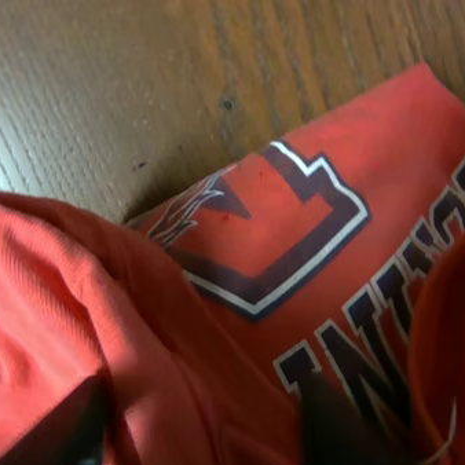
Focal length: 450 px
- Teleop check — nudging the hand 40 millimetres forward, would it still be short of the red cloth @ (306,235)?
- yes
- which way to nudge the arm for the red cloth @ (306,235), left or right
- right
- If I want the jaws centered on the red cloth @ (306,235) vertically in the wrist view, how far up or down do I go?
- up: 17 millimetres
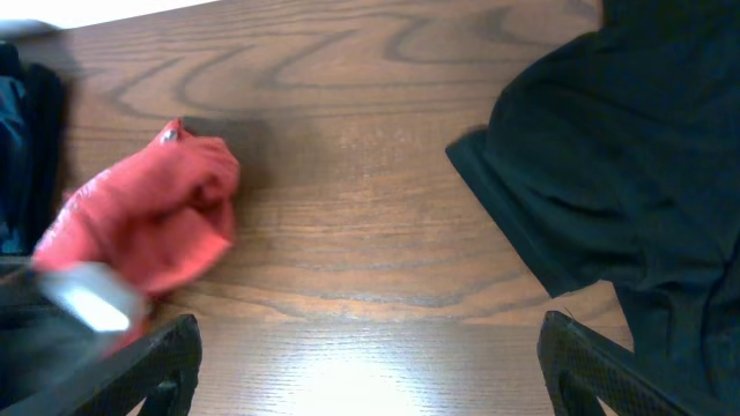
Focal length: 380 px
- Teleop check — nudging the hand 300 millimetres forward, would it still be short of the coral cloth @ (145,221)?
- no
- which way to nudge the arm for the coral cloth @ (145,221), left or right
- left
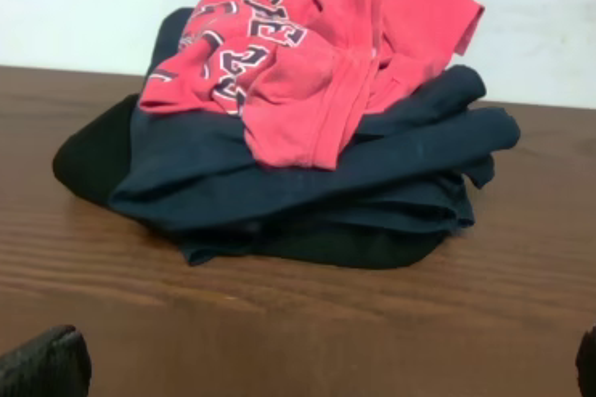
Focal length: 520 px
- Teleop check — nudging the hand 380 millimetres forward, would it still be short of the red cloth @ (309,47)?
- no
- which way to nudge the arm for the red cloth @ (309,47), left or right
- left
